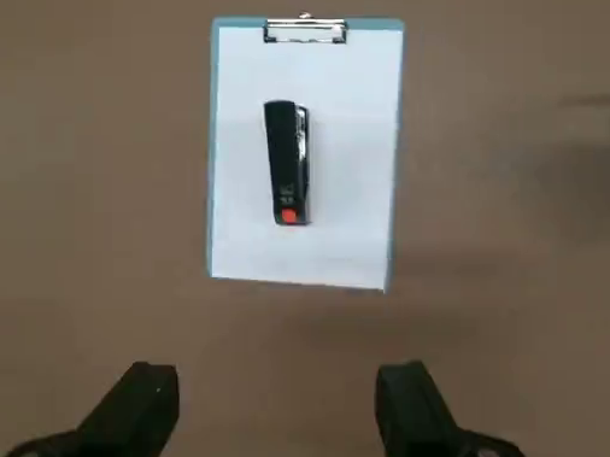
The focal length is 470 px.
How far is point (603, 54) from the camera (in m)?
0.50
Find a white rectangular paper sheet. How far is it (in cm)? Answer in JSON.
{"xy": [347, 83], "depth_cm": 53.1}
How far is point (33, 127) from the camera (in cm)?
57.9
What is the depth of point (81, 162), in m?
0.58
